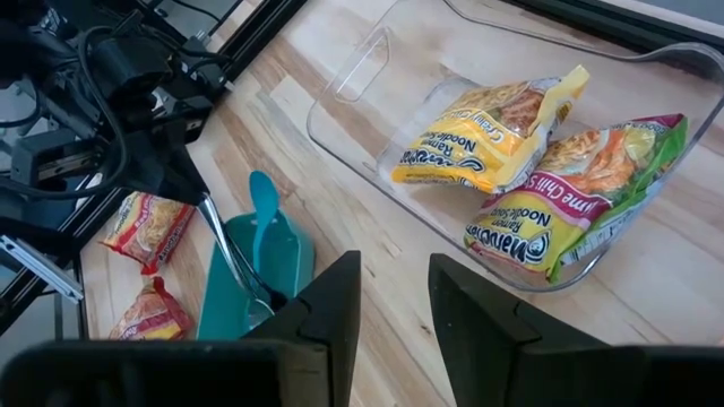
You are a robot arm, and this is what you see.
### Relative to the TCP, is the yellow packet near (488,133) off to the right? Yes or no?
yes

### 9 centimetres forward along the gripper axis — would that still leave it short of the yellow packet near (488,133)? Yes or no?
yes

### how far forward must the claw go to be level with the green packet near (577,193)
~11 centimetres

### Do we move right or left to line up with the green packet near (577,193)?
right

